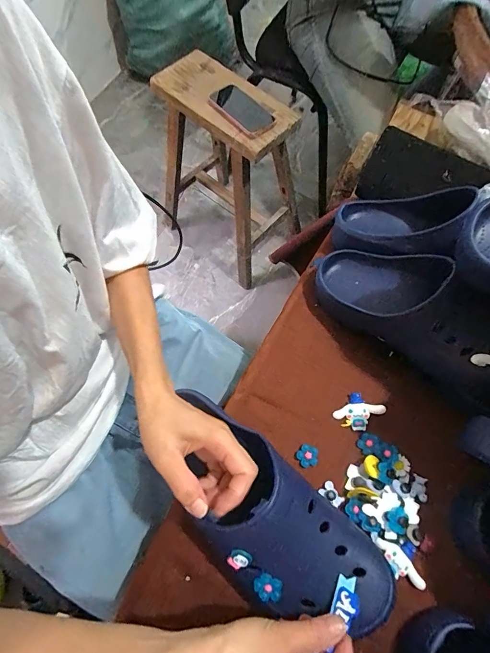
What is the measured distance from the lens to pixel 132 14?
1.52 m

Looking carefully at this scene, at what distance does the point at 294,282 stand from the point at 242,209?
0.34m

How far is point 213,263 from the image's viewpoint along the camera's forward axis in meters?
1.27

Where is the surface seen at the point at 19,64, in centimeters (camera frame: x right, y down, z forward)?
(-13.5, -15.7, 21.3)

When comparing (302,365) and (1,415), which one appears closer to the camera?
(1,415)

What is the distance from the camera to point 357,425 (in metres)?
0.42

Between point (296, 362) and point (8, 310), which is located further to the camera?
point (296, 362)

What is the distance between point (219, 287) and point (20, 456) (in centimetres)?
89.5

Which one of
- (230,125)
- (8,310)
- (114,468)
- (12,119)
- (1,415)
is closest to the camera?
(12,119)

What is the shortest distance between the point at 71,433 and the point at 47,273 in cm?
24.0

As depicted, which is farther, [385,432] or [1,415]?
[385,432]

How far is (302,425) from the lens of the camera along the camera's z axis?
42.3 cm

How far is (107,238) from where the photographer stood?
354mm

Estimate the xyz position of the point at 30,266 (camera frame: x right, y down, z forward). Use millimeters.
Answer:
(-158, -44, 263)

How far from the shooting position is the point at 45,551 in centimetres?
46.1

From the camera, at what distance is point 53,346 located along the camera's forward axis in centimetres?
31.8

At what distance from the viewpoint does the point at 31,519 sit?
458 millimetres

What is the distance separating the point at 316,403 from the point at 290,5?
3.544 ft

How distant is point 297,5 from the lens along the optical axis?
0.93 meters

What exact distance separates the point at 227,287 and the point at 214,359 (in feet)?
2.35

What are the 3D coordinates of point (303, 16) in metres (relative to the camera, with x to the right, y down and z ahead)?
(0.153, -0.806, 0.924)

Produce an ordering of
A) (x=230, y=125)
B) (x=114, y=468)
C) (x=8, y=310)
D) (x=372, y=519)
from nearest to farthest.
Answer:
(x=8, y=310), (x=372, y=519), (x=114, y=468), (x=230, y=125)

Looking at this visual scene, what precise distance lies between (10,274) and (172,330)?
0.30m
